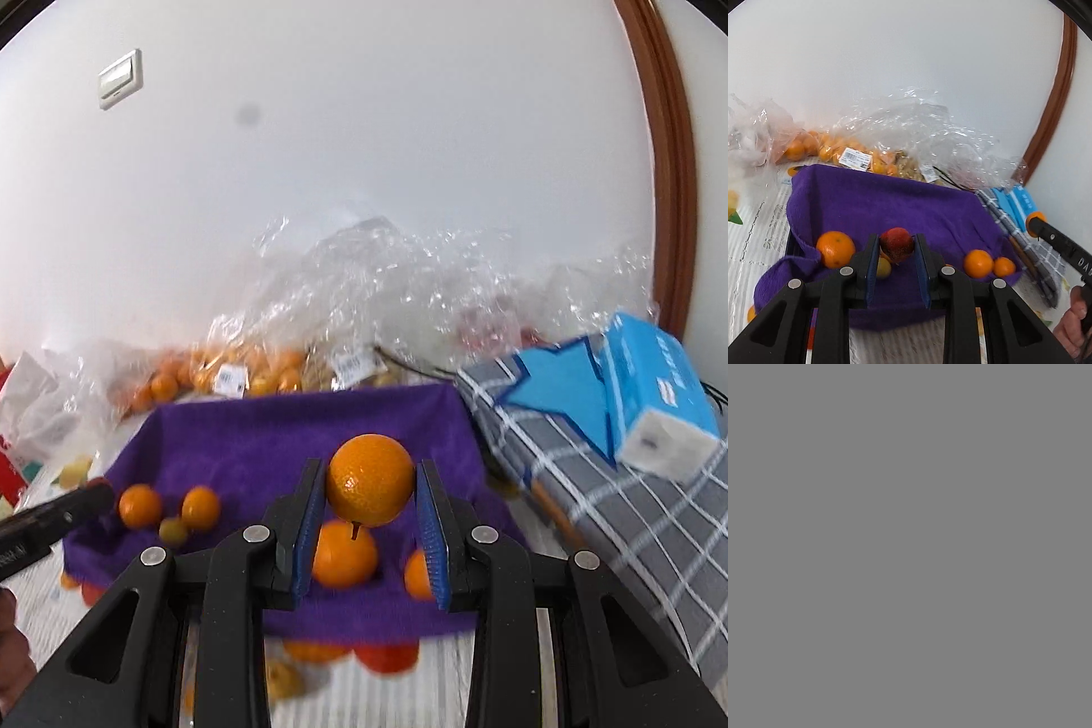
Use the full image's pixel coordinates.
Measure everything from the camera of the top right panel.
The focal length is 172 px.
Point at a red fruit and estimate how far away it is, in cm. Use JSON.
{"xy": [897, 244], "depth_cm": 10.8}
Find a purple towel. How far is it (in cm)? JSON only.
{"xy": [899, 207], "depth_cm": 28.3}
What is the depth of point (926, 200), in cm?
31.4
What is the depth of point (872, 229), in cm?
22.6
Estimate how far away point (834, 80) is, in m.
0.30
